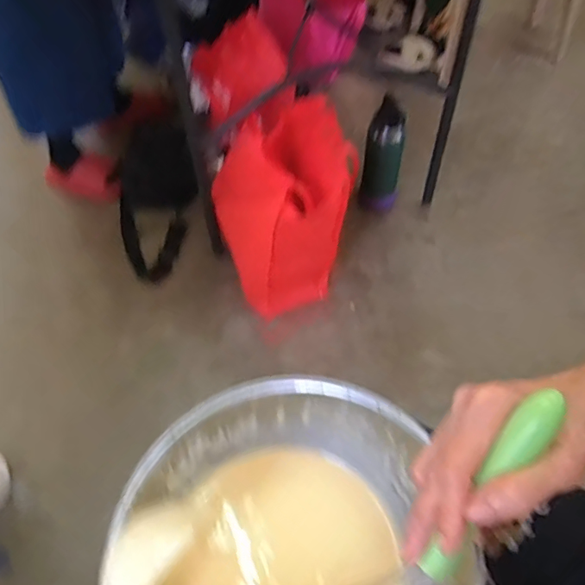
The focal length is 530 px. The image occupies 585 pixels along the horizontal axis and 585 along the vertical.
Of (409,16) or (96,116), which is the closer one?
(96,116)

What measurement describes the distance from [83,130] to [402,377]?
117.9 centimetres

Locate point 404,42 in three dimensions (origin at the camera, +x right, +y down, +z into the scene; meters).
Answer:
(0.371, -0.829, 1.776)

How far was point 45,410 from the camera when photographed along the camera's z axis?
107.3 cm

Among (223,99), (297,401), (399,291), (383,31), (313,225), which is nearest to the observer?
(297,401)

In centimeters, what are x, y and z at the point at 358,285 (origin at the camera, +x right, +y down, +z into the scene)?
(15.6, -1.7, 124.8)

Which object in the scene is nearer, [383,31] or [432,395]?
[432,395]

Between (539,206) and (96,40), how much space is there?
1.360 metres

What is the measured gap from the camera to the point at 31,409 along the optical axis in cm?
107.1

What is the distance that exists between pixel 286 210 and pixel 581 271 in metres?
0.783

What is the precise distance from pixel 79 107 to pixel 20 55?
0.214 m

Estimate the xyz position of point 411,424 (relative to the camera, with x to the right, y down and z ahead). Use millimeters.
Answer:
(89, 99, 393)

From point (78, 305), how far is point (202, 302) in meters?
0.298

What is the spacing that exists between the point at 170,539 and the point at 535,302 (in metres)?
1.097

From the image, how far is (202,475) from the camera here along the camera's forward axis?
1.462 feet

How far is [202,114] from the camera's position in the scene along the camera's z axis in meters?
1.450

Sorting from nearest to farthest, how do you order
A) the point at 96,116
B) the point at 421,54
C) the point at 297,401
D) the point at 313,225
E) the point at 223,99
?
the point at 297,401, the point at 313,225, the point at 223,99, the point at 96,116, the point at 421,54

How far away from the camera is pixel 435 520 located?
274 millimetres

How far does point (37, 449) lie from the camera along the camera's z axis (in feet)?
3.335

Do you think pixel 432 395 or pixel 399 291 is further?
pixel 399 291

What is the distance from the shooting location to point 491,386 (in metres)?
0.281

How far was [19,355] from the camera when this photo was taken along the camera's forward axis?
45.63 inches

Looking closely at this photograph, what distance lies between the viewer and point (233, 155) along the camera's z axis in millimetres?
1085
